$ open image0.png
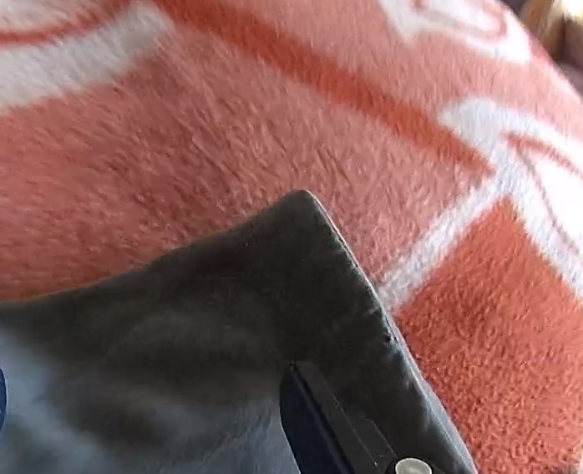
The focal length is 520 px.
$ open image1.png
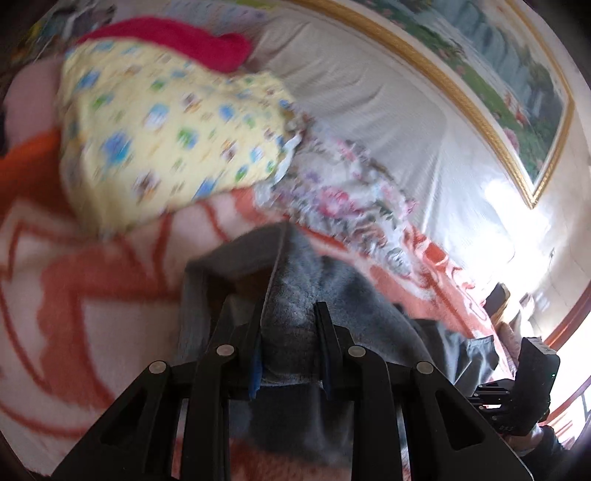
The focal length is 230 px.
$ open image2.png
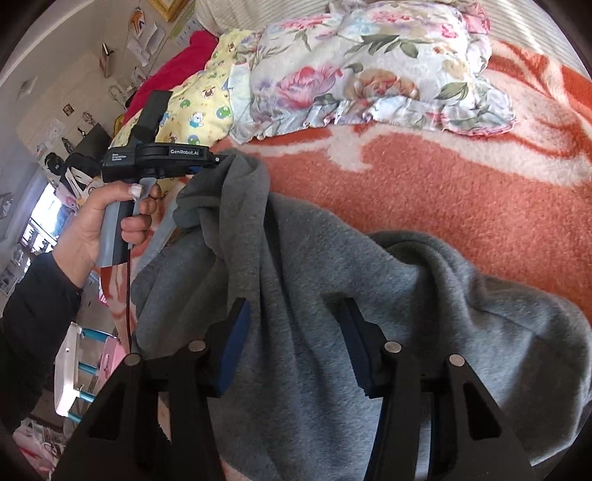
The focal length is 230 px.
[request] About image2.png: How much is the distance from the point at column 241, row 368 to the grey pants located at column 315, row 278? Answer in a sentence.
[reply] The distance of the point at column 241, row 368 from the grey pants located at column 315, row 278 is about 0.065 m.
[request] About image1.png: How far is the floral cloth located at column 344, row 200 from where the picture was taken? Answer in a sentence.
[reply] The range from the camera to the floral cloth located at column 344, row 200 is 0.465 m.
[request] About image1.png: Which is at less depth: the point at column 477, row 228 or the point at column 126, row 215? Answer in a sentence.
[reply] Out of the point at column 477, row 228 and the point at column 126, row 215, closest to the camera is the point at column 126, row 215.
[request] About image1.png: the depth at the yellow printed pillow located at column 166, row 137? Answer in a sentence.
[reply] The depth of the yellow printed pillow located at column 166, row 137 is 0.192 m.
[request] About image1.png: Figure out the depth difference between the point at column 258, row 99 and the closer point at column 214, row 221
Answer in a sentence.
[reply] Depth-wise, the point at column 258, row 99 exceeds the point at column 214, row 221 by 0.105 m.
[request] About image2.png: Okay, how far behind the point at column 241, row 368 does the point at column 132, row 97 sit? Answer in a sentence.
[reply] The offset in depth of the point at column 132, row 97 relative to the point at column 241, row 368 is 1.314 m.
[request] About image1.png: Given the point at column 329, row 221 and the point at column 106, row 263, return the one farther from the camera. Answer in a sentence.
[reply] For the point at column 329, row 221 versus the point at column 106, row 263, the deeper object is the point at column 329, row 221.
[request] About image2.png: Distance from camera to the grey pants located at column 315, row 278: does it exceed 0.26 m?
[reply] no
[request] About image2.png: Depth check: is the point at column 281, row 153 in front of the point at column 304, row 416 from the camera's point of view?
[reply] no
